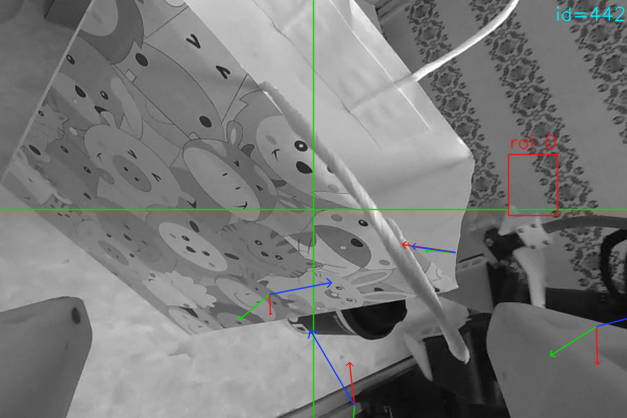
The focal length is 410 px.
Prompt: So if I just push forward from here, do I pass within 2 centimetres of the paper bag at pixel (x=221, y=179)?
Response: no

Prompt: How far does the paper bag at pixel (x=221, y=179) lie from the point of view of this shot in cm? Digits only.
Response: 20.2

